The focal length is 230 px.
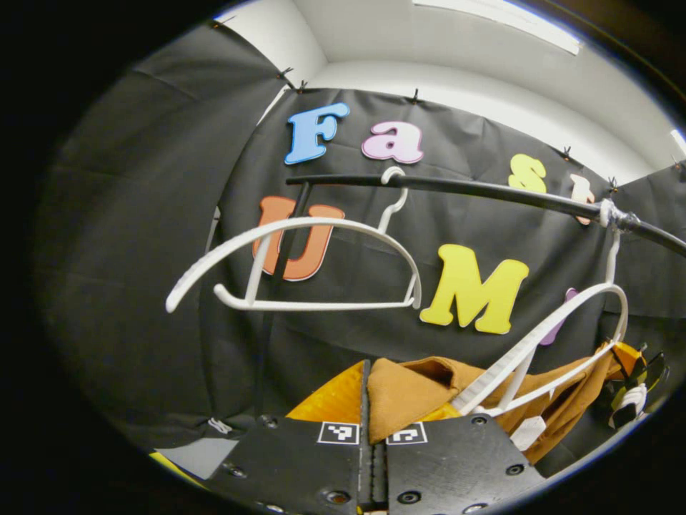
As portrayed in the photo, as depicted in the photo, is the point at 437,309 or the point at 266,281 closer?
the point at 437,309

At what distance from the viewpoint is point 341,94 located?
0.761m

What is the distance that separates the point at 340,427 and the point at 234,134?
3.087 ft

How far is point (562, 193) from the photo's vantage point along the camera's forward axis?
0.556 m

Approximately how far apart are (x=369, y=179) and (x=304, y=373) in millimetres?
716

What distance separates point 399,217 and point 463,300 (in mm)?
353

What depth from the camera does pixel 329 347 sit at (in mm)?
679

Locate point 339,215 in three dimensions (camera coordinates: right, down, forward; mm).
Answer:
(-13, -150, 723)

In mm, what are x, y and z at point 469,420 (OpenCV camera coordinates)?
(43, 70, 55)

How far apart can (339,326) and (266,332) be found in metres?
0.403

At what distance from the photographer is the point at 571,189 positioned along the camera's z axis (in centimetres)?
53.1

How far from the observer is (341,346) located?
2.206ft

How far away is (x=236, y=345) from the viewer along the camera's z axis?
772mm

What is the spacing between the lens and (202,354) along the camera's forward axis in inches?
27.61

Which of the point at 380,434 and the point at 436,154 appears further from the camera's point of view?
the point at 436,154

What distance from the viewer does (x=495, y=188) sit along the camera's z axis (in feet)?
0.565

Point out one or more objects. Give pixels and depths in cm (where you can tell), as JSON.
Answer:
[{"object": "black rail", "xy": [491, 189], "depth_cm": 17.5}, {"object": "tilted white hanger", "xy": [549, 336]}, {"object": "brown garment", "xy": [419, 390]}]
